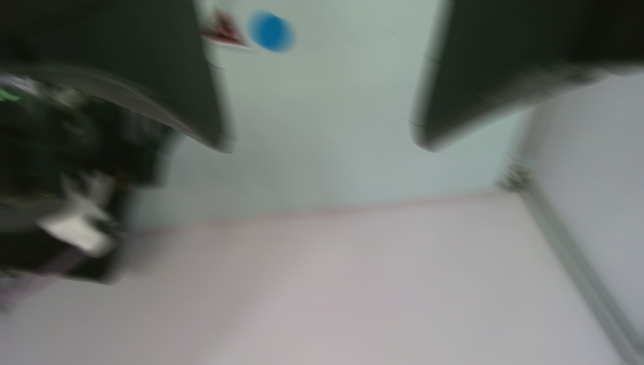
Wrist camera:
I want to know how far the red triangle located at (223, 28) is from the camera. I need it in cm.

47.5 centimeters

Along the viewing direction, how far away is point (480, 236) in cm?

68.0 centimeters

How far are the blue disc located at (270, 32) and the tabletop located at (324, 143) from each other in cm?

22.7 centimeters

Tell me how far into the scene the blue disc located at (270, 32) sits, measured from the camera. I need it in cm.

48.0 centimeters

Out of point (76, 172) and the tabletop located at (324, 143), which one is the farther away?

the tabletop located at (324, 143)

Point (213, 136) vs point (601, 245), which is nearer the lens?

point (213, 136)

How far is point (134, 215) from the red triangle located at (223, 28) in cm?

52.2 centimeters

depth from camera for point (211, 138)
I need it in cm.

12.7 centimeters

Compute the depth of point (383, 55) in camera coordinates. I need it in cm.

51.2 centimeters

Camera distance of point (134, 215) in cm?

77.2 centimeters

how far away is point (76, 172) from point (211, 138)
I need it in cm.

28.5 centimeters

